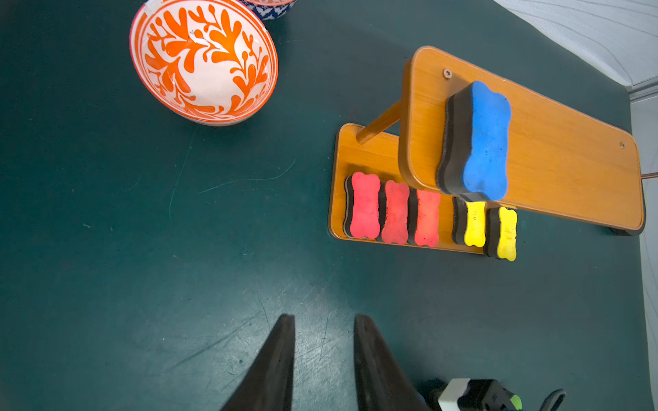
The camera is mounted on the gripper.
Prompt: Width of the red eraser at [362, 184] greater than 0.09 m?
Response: no

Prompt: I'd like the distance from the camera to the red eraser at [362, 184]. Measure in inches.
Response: approximately 10.5 in

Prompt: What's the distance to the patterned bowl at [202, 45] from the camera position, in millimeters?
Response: approximately 227 mm

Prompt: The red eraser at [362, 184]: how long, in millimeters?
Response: approximately 69 mm

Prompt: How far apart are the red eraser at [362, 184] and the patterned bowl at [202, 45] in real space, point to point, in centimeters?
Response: approximately 21.0 cm

